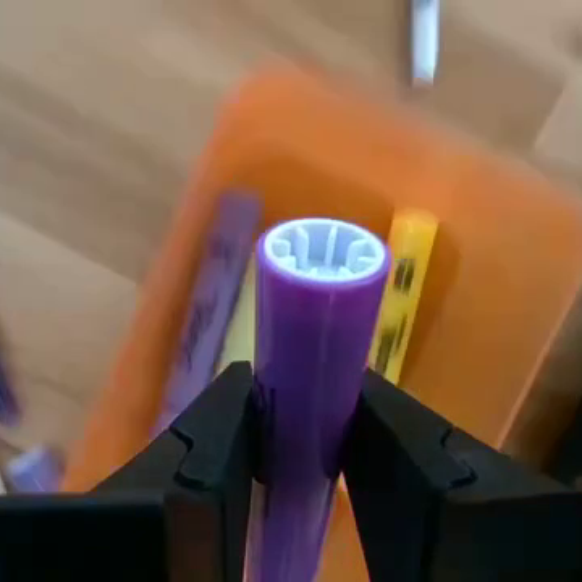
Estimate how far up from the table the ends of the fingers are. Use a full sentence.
To bring its tips level with the table, the hand must descend 12.2 cm.
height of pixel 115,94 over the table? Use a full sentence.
Relative to the table, the height of pixel 115,94 is 0.0 cm.
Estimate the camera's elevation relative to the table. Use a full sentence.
The camera is 22.8 cm above the table.
